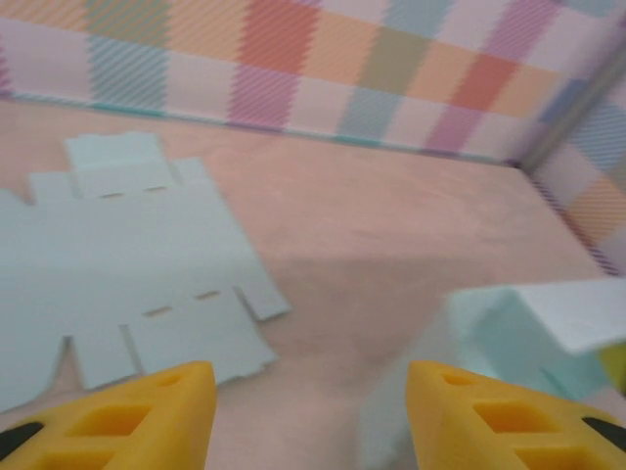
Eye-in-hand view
Which side of the image is free of the blank at pixel (116, 264), right or left? right
If someone looks at this photo as it is, which side, right or left, should they search for the box at pixel (533, 327)? right
Which side of the frame should the arm head for if it wants to touch the blank at pixel (116, 264): left or right? left
In normalised coordinates running from -1 at the right edge to +1 at the left edge, is the box at pixel (533, 327)'s horizontal coordinate negative or positive? negative
